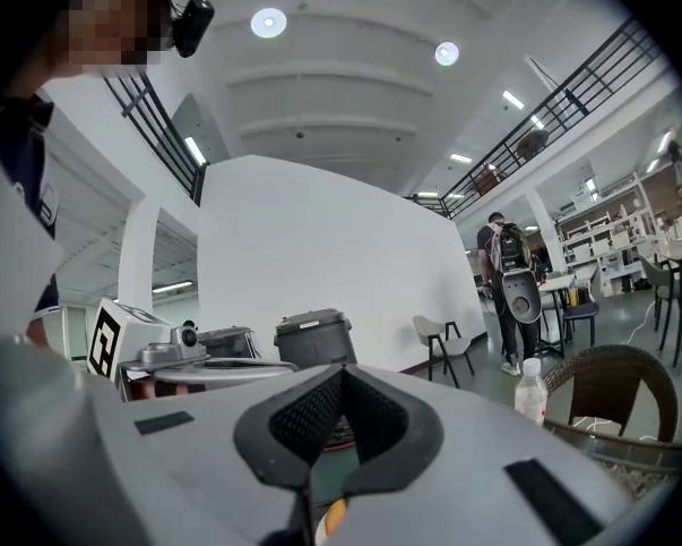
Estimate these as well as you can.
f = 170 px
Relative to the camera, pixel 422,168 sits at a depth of 513cm.
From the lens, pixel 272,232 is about 194cm away.
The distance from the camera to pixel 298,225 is 201cm.
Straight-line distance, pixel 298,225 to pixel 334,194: 68cm.
